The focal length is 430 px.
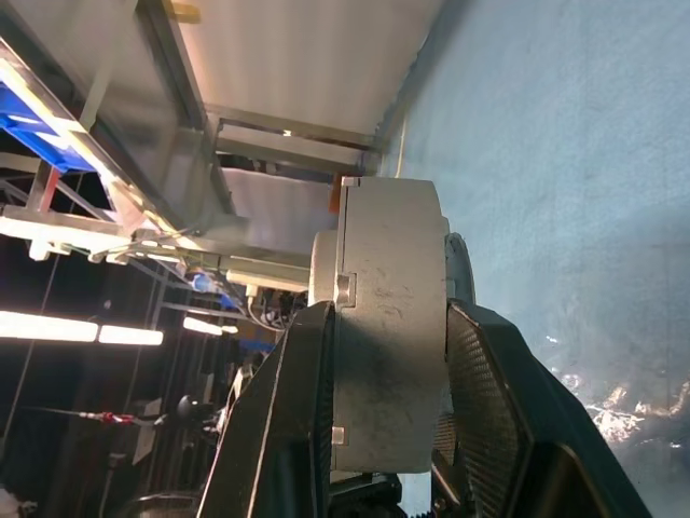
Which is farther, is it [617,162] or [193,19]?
[193,19]

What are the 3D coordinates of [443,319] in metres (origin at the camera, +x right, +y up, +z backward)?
(0.023, -0.013, -0.093)

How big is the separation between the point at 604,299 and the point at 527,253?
7.8 centimetres

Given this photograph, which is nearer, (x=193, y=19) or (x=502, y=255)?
(x=502, y=255)

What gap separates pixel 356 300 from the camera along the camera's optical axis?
95 mm

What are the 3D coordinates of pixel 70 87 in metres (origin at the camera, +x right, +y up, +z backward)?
(-0.295, 0.188, -0.461)

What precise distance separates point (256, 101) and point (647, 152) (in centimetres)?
84.6

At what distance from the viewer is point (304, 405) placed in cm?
6.5

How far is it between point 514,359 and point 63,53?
1.792 feet

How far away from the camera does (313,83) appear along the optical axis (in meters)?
0.87

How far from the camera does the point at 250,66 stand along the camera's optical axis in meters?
0.84

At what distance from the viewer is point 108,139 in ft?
1.88

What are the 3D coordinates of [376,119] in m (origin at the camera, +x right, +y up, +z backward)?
(0.081, 0.306, -0.928)

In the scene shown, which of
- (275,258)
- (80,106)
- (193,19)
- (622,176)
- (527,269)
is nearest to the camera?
(622,176)

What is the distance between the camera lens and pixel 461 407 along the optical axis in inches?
3.29

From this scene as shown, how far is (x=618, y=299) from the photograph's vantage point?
192mm

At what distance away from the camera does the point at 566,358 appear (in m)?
0.22

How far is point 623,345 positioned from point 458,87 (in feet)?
1.24

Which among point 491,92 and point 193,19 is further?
point 193,19

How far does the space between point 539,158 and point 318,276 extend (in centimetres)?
23.1

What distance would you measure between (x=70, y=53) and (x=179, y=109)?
0.43m

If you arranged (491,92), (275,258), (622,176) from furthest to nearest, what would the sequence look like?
(275,258), (491,92), (622,176)

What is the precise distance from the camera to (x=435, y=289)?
0.10 m
